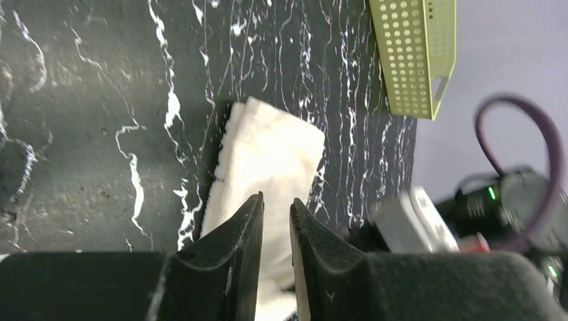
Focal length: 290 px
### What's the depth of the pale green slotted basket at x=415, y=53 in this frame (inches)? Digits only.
18.8

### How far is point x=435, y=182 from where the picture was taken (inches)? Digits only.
32.1

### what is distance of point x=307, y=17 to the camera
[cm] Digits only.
34.3

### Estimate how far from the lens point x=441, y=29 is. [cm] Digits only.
60.2

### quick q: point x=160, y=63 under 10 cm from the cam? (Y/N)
N

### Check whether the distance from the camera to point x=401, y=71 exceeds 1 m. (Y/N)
N

